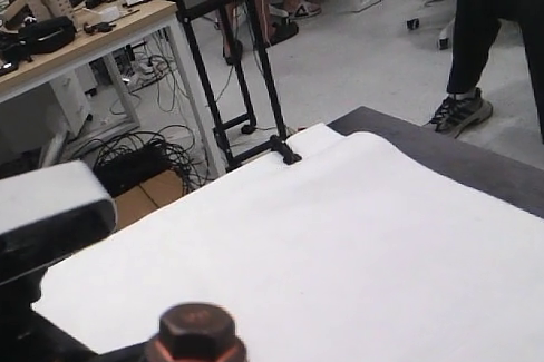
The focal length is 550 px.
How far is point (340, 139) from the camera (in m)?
0.720
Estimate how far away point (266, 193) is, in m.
0.680
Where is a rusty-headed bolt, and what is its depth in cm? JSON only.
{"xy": [197, 344], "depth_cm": 10.4}
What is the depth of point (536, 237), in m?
0.491
